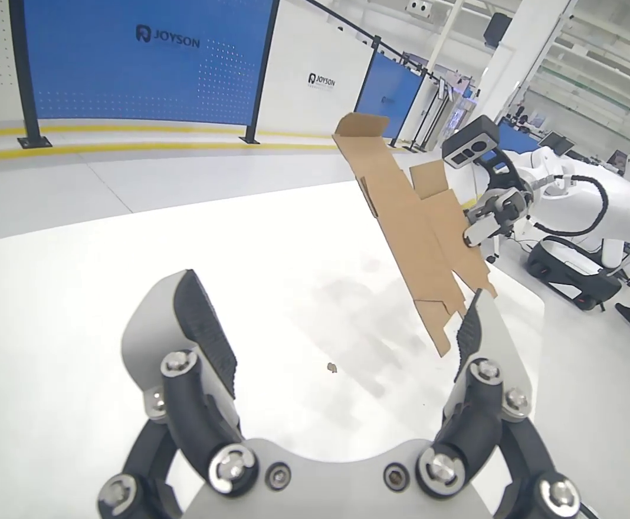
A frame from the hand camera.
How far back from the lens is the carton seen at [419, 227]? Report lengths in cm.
That's 27.1cm.

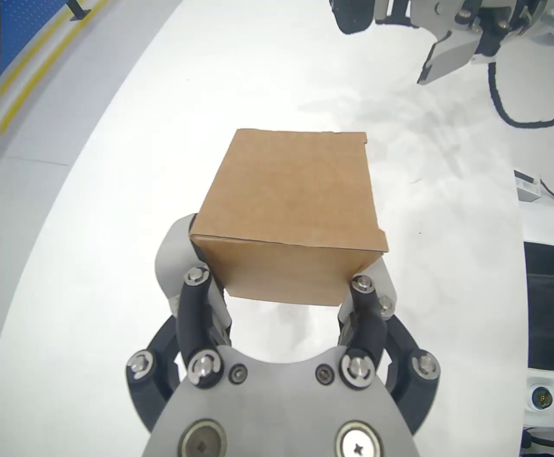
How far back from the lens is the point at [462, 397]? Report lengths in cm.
That's 18.6cm.

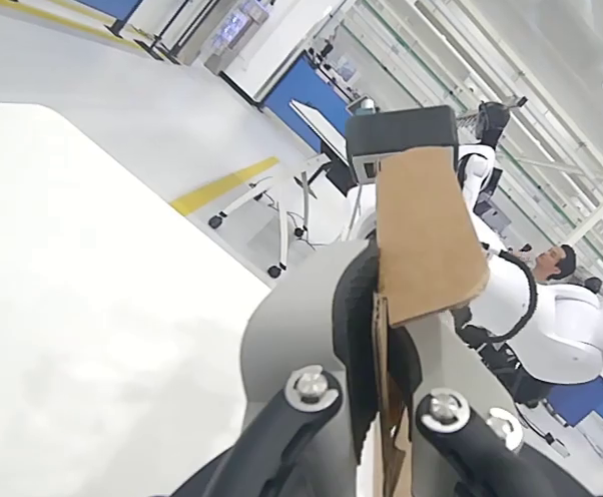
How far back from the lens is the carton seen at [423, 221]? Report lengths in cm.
That's 12.2cm.

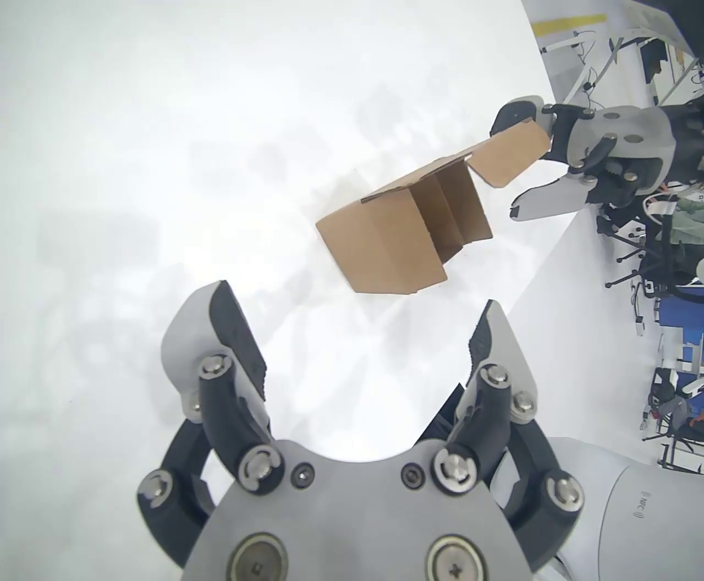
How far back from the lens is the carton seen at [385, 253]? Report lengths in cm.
That's 20.1cm.

